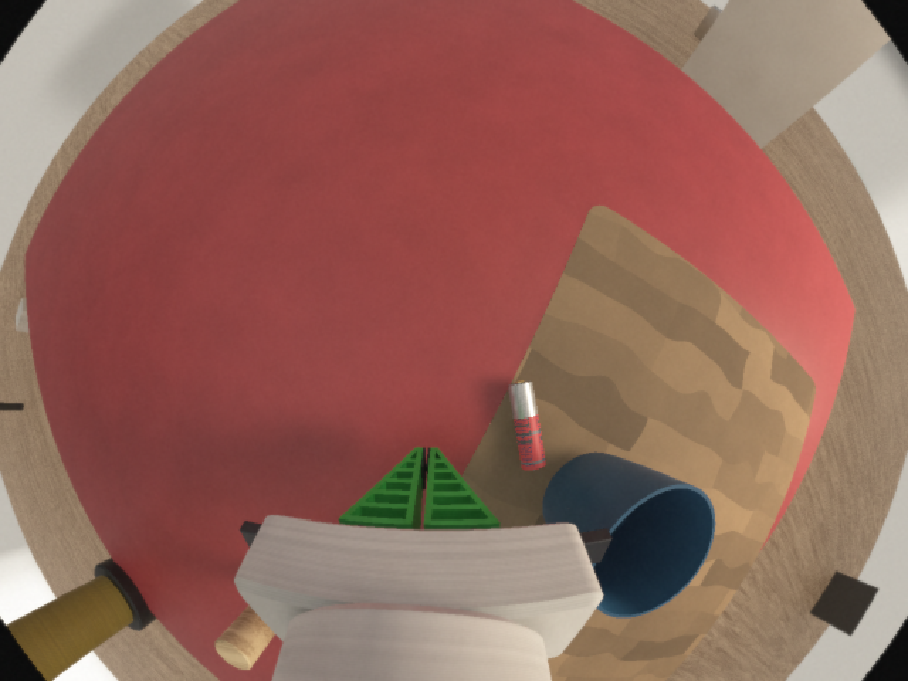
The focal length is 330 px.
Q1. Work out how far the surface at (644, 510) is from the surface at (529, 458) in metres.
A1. 0.086

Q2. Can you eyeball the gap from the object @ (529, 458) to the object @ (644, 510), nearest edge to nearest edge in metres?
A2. 0.012

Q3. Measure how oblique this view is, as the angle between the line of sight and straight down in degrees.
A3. 6

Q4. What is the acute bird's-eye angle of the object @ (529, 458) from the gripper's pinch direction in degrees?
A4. 80

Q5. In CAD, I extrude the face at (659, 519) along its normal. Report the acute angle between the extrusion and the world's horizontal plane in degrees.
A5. 2

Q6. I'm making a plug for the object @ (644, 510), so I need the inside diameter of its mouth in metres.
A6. 0.065

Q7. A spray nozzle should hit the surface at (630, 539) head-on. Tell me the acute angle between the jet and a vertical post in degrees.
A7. 88

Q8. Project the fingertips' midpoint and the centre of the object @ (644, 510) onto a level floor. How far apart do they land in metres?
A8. 0.108

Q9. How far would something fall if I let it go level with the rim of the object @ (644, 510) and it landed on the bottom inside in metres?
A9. 0.074

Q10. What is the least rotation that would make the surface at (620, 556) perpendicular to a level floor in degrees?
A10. 2

